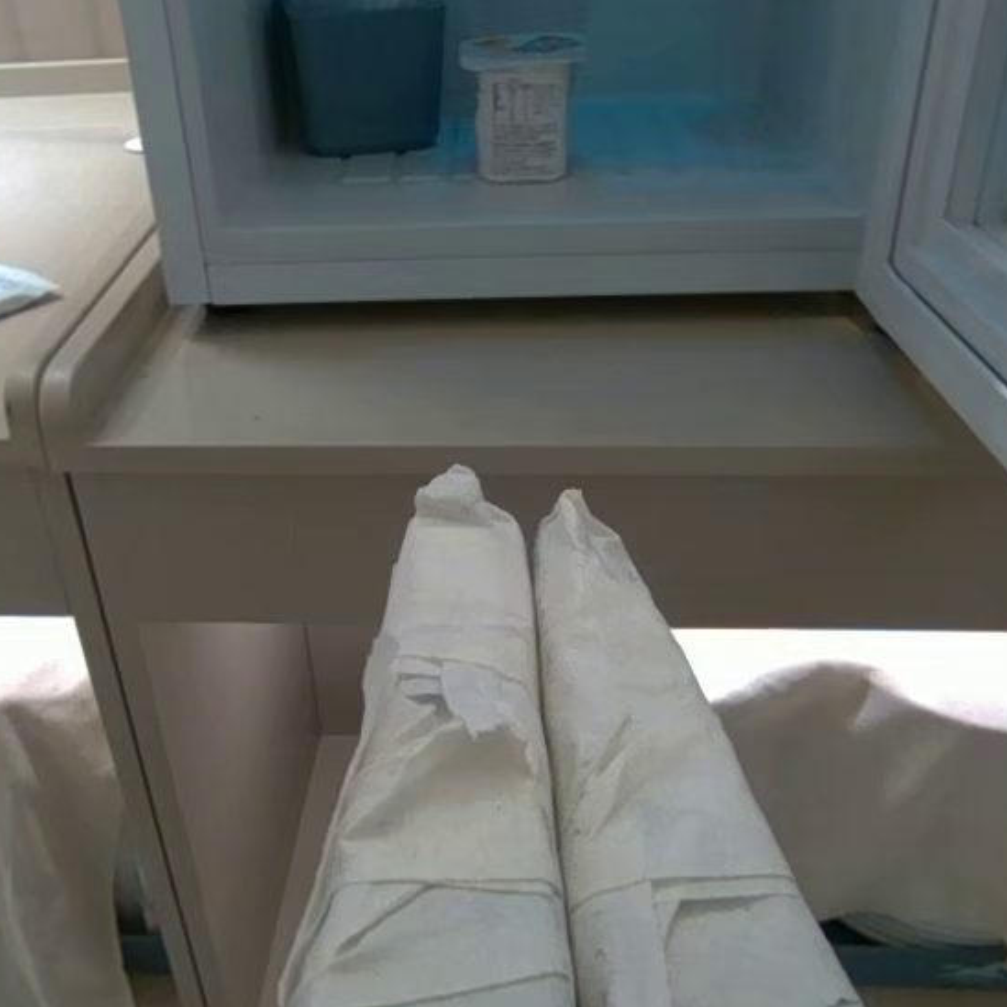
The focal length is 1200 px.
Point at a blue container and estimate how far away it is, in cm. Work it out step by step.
Pixel: (364, 52)
Opposite edges: (293, 84), (441, 76)
Apparent size = sqrt((441 - 293)**2 + (84 - 76)**2) = 148 px
Real size ~ 8.2 cm
Distance from the camera = focal length * real size / apparent size = 1200 * 8.2 / 148 = 66.5 cm
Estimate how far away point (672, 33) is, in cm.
73.2
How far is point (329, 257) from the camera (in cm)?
60.2
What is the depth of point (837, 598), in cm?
56.0
